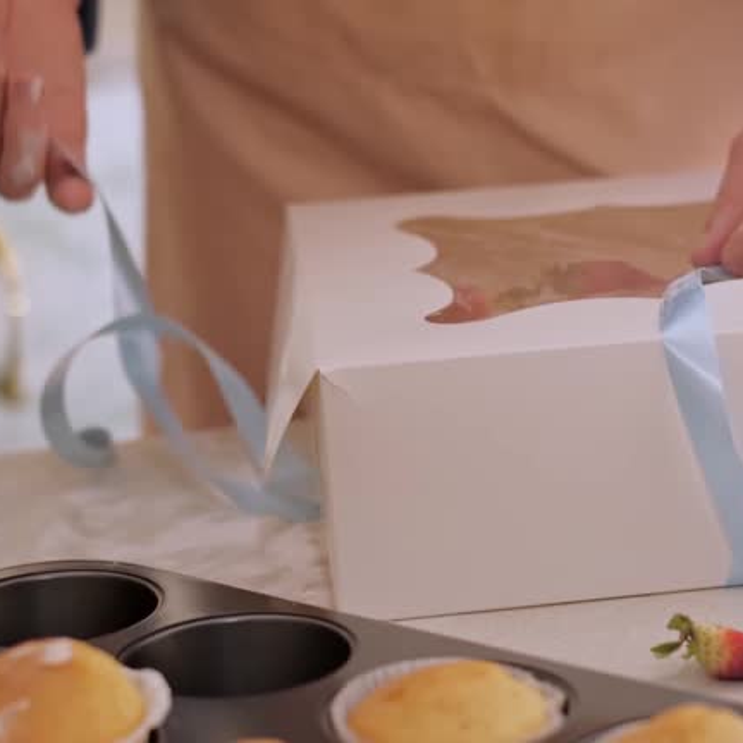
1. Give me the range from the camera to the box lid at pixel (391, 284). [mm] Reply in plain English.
From where the picture was taken, the box lid at pixel (391, 284) is about 952 millimetres away.
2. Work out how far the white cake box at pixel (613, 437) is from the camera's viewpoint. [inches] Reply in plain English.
From the lens, the white cake box at pixel (613, 437) is about 34.8 inches away.
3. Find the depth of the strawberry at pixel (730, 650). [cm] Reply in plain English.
In camera coordinates, the strawberry at pixel (730, 650) has a depth of 82.1 centimetres.
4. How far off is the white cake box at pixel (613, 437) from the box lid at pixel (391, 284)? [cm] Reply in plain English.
The box lid at pixel (391, 284) and the white cake box at pixel (613, 437) sit about 11.4 centimetres from each other.
